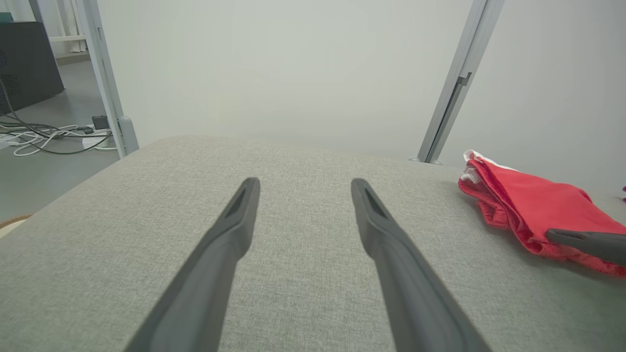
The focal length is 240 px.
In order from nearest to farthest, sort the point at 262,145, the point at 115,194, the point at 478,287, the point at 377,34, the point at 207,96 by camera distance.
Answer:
the point at 478,287 < the point at 115,194 < the point at 262,145 < the point at 377,34 < the point at 207,96

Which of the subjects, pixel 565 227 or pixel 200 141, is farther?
pixel 200 141

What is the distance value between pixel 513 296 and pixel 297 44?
668 mm

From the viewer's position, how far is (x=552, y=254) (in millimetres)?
235

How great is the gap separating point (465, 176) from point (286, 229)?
261 millimetres

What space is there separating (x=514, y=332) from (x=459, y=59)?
25.20 inches

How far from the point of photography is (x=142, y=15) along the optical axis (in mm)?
671

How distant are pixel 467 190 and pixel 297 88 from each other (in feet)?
1.745

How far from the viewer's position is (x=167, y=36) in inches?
27.08

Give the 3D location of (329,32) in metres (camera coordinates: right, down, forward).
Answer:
(0.043, -0.349, 0.624)

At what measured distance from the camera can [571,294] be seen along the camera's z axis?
21.4cm

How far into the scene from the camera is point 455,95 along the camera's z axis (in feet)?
2.205

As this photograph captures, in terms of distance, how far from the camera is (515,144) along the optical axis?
2.319ft

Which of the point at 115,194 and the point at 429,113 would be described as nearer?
the point at 115,194

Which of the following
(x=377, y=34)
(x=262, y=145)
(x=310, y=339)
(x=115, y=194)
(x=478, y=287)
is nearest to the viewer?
(x=310, y=339)

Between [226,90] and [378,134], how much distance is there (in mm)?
492

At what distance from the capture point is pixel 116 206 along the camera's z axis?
0.895 feet

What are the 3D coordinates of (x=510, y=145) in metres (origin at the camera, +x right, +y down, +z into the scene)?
(0.598, -0.059, 0.710)

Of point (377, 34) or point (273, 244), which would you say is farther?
point (377, 34)

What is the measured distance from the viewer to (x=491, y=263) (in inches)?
9.41

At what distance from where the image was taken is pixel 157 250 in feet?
0.726

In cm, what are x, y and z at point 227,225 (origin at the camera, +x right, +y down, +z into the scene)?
(-2.8, 2.0, 7.8)

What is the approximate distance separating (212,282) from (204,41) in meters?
0.781
